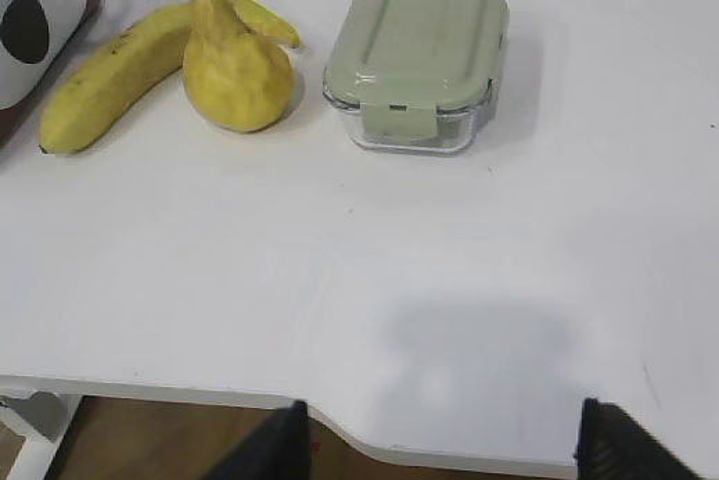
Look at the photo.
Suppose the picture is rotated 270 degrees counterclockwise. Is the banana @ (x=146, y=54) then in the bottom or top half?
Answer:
Top.
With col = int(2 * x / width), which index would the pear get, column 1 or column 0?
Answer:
Column 0.
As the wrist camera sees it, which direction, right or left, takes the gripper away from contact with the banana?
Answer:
Right.
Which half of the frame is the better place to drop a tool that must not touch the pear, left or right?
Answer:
Right.
